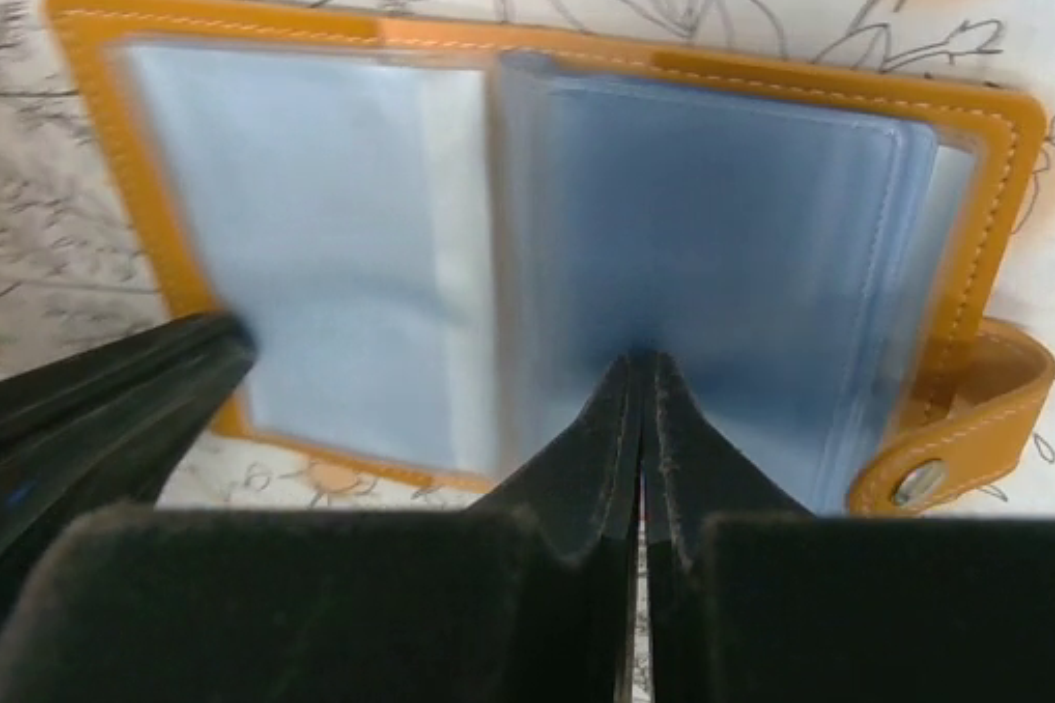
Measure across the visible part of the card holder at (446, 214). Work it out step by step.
True size: about 16.2 cm
Edge pixels: (134, 222), (980, 305)
Apparent size = sqrt((980 - 134)^2 + (305 - 222)^2) = 850 px
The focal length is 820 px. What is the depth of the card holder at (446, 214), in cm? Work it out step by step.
Depth = focal length * true size / apparent size = 820 * 16.2 / 850 = 15.6 cm
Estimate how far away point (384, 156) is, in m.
0.14
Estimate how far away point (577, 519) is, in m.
0.08
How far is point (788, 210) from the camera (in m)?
0.13
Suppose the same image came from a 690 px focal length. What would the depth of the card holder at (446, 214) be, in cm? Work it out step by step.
Depth = focal length * true size / apparent size = 690 * 16.2 / 850 = 13.2 cm
